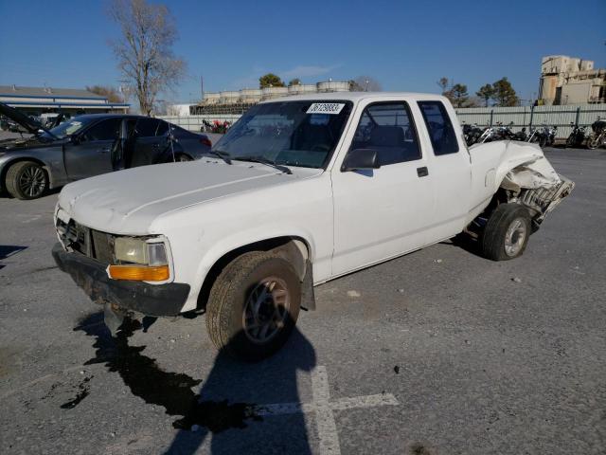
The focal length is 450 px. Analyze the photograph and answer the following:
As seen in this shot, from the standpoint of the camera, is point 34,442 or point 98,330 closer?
point 34,442

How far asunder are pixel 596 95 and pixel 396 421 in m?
49.1

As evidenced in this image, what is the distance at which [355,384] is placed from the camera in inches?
114

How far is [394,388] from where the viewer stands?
287cm

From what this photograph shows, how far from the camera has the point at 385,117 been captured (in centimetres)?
408

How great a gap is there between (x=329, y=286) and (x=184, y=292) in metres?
2.07

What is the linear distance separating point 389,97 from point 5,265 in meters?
4.55

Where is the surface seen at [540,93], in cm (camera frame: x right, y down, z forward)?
(2677, -1512, 5128)

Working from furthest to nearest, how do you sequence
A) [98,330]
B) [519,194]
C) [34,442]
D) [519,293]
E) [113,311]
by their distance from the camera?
[519,194]
[519,293]
[98,330]
[113,311]
[34,442]

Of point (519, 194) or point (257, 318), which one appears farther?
point (519, 194)

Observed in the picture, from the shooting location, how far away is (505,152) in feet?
17.0

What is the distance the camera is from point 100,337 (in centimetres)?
353

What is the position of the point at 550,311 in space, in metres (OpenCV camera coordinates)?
(2.15, 0.73, 3.95)

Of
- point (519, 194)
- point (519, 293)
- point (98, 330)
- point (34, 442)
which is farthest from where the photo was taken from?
point (519, 194)

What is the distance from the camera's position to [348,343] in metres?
3.42

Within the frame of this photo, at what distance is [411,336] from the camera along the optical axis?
353cm

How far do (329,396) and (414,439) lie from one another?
1.89ft

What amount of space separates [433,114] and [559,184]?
90.3 inches

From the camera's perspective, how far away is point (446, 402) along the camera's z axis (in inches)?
107

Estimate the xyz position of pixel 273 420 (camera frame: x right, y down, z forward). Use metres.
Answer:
(-0.17, 1.10, 2.58)

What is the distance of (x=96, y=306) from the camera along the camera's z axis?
404 centimetres

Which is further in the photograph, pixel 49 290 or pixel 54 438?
pixel 49 290

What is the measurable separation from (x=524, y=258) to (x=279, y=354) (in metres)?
3.55
